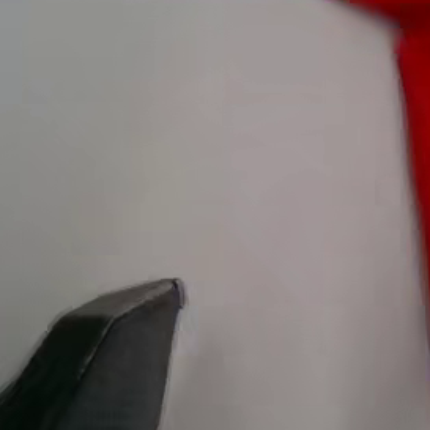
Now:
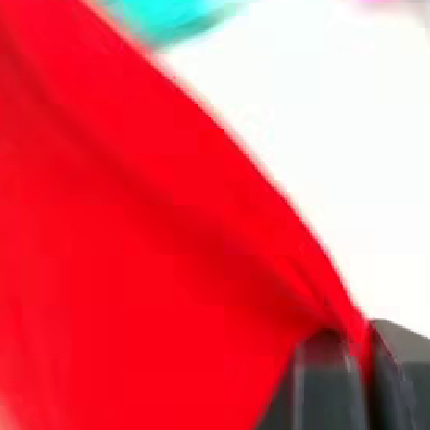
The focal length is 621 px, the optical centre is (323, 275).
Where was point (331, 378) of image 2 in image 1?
on the gripper
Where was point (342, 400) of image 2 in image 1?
on the gripper
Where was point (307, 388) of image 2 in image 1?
on the gripper
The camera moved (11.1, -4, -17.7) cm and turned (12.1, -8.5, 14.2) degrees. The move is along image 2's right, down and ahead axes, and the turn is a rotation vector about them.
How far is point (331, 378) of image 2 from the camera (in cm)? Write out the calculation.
Same point in image 1: it moves with the camera, so can't triangulate
Depth: about 7.3 cm
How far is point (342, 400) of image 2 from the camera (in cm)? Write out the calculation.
Same point in image 1: it moves with the camera, so can't triangulate
Depth: about 7.0 cm
